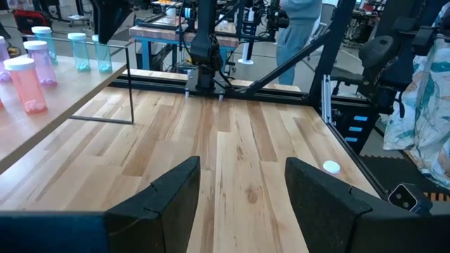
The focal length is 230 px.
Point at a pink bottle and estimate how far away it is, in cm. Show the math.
Position in the image: (21, 66)
Edges: (17, 57), (33, 113)
Size in pixels = √((33 − 17)² + (113 − 57)²) = 58 px
Physical size ≈ 6.6 cm
Depth = focal length × physical size ÷ size in pixels = 230 × 6.6 ÷ 58 = 26.2 cm
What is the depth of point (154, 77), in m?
0.79
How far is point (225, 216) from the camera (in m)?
0.36
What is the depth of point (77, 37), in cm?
39.8
